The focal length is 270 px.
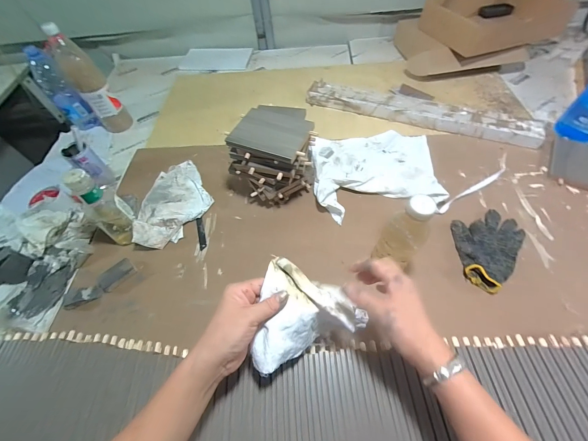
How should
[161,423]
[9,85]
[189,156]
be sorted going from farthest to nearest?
1. [9,85]
2. [189,156]
3. [161,423]

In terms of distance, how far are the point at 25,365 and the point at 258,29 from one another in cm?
124.4

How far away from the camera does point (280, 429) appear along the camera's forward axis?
1.127 ft

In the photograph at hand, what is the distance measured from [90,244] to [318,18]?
1148mm

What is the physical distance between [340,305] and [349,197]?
0.347 metres

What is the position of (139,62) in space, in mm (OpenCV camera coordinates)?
(-647, -661, 1135)

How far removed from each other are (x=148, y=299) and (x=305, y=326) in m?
0.394

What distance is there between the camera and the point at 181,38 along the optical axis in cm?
119.0

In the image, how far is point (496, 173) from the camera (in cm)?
68.4

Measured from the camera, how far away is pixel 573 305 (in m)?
0.507

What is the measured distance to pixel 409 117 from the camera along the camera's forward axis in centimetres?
80.6

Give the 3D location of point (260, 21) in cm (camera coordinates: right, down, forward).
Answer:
(-13.4, -79.4, 108.2)

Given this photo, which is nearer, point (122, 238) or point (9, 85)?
point (122, 238)

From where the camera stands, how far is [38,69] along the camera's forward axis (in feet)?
2.561

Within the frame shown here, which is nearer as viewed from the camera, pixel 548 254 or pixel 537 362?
pixel 537 362

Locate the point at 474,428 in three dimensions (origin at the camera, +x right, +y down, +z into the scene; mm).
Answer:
(159, 182, 237)

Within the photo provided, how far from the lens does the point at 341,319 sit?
34.0cm

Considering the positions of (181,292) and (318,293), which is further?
(181,292)

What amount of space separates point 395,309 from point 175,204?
0.557 m

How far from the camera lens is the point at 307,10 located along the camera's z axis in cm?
107.6

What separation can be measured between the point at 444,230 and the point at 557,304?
0.756 ft

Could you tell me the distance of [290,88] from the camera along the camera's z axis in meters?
0.955

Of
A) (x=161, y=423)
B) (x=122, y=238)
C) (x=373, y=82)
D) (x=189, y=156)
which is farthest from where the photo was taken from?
(x=373, y=82)
